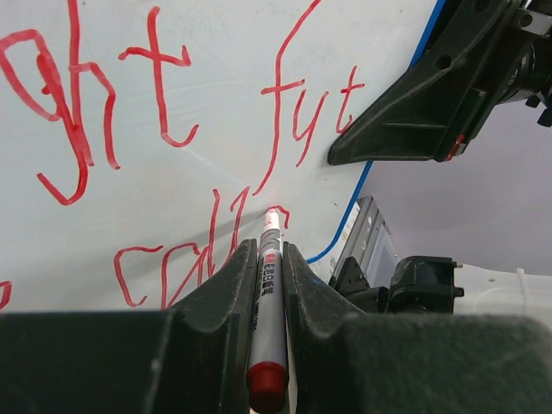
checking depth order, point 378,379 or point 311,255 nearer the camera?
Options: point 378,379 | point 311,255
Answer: point 378,379
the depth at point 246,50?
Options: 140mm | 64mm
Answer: 140mm
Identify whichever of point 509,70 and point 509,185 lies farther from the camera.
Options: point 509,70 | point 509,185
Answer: point 509,185
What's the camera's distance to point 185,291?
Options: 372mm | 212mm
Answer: 212mm
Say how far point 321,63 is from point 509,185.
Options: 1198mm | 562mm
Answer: 562mm
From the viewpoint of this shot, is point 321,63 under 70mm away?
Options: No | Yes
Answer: No
